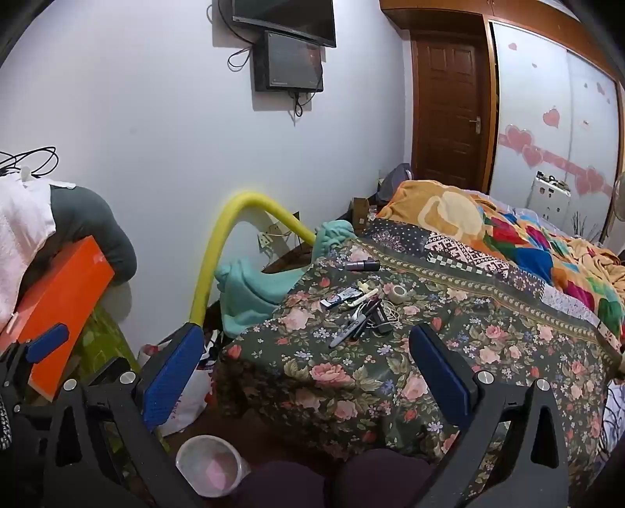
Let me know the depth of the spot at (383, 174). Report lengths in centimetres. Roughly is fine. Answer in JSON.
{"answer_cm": 219}

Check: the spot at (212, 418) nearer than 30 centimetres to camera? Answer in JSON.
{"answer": false}

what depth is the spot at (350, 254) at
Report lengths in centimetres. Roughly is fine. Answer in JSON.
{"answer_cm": 60}

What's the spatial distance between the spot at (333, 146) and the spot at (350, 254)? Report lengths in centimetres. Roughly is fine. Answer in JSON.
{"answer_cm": 107}

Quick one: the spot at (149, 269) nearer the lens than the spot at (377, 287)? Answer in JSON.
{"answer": false}

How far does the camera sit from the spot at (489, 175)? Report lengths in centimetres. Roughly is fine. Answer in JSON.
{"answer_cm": 155}

